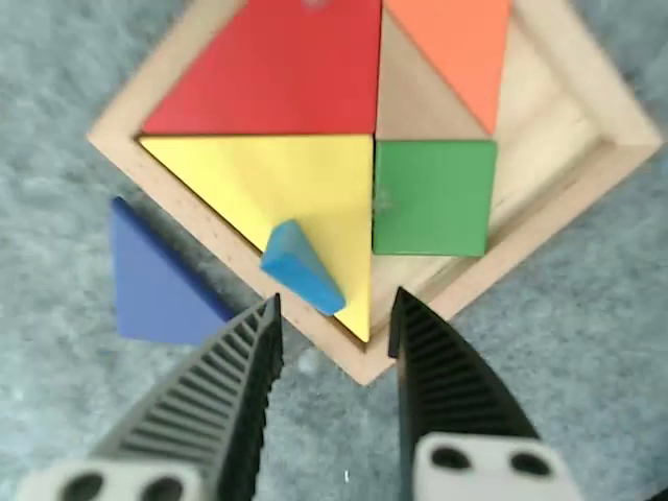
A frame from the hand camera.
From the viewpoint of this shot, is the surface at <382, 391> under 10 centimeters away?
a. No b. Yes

a

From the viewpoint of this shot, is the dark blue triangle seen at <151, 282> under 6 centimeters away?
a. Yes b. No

b

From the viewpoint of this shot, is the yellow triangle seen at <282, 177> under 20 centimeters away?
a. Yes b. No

a

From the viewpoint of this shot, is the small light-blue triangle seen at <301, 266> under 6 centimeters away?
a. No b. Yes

a

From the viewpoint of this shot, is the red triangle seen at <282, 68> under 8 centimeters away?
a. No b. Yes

a

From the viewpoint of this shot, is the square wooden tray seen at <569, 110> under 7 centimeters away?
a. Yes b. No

b

